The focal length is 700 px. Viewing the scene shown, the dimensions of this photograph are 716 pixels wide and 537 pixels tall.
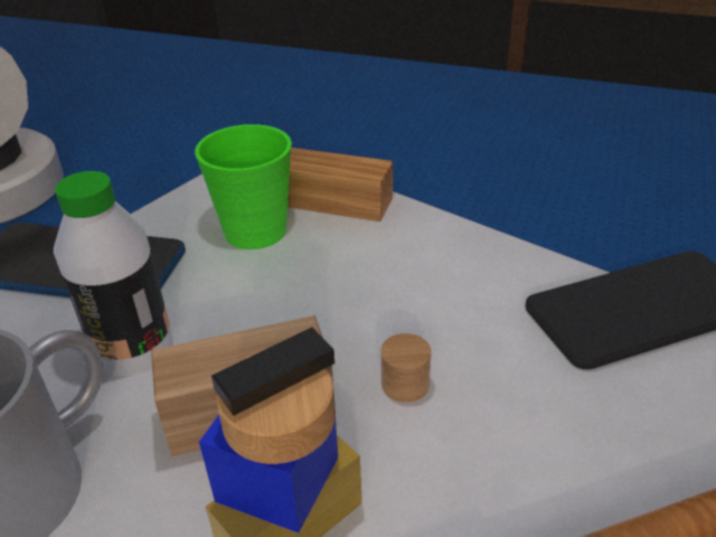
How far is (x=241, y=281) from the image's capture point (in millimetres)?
529

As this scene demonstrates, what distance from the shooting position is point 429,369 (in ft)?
1.397

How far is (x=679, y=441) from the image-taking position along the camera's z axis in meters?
0.402

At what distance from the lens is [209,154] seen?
549 millimetres

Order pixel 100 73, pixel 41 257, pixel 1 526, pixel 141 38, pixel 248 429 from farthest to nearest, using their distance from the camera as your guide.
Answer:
pixel 141 38 → pixel 100 73 → pixel 41 257 → pixel 1 526 → pixel 248 429

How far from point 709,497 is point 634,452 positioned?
5.5cm

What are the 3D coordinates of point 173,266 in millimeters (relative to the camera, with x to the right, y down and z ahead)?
(-141, -1, 540)

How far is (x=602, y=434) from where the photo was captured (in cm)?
40.8

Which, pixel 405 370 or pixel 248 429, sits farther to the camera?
pixel 405 370

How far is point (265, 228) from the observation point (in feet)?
1.800

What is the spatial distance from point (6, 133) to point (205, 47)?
15.56 inches

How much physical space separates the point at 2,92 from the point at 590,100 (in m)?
0.572

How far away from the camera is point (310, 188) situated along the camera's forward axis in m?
0.587

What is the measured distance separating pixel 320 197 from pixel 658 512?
0.354 metres

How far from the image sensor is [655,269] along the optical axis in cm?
51.3

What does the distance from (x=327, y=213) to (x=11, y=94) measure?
0.887ft

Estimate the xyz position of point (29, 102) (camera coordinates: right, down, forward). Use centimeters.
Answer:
(-37.3, -18.9, 79.7)

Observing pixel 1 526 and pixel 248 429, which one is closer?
pixel 248 429

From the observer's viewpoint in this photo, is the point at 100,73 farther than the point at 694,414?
Yes

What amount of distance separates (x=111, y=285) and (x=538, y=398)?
0.265 m

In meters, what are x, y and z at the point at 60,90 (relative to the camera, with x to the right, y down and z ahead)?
(-0.348, -0.209, 0.822)

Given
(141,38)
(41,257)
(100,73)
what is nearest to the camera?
(41,257)

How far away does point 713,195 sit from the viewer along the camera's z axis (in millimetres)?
605
